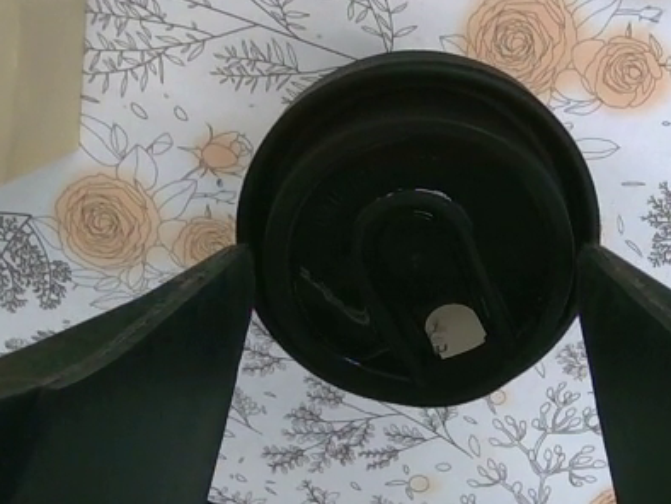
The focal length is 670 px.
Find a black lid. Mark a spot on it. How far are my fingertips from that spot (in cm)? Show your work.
Where the fingertips would meet: at (413, 260), depth ≈ 14.9 cm
Black lid: at (416, 188), depth ≈ 14.8 cm
Ahead = object depth - fingertip depth = 14.8 - 14.9 = -0.1 cm
Right of the fingertips ≈ 0.1 cm
Down from the fingertips ≈ -1.6 cm
Total distance = √(ahead² + right² + down²) = √((-0.1)² + 0.1² + (-1.6)²) = 1.6 cm
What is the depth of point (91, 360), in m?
0.082
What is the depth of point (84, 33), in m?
0.240
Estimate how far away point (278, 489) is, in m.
0.295
